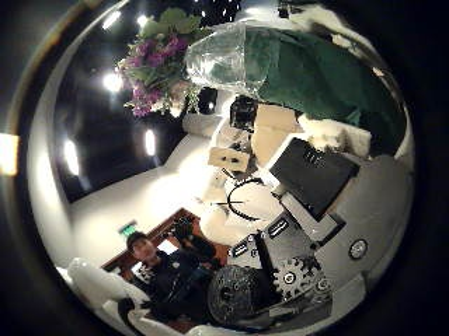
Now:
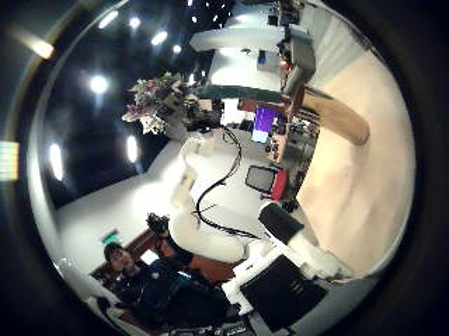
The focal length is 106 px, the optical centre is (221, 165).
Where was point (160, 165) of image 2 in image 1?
[178, 158]
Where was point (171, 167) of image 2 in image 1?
[190, 159]
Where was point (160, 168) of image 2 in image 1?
[178, 161]
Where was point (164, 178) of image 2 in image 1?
[182, 170]
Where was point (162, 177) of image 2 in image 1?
[180, 169]
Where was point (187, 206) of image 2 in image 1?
[219, 198]
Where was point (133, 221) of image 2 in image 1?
[152, 212]
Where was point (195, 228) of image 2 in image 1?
[228, 218]
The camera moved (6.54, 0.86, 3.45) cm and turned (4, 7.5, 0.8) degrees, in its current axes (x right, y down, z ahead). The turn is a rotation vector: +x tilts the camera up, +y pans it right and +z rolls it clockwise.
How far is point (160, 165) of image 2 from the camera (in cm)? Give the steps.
Match in image 1: (178, 158)
Lens distortion: too large to triangulate
Depth ≈ 240.0 cm
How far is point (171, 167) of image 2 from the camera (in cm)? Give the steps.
Match in image 1: (190, 159)
Lens distortion: small
Without the rotation = (190, 159) rotated by (-4, -7.5, -0.8) degrees = (174, 167)
Disparity in x = 174 − 171 = 3 px, too small to triangulate
Depth ≈ 235.8 cm
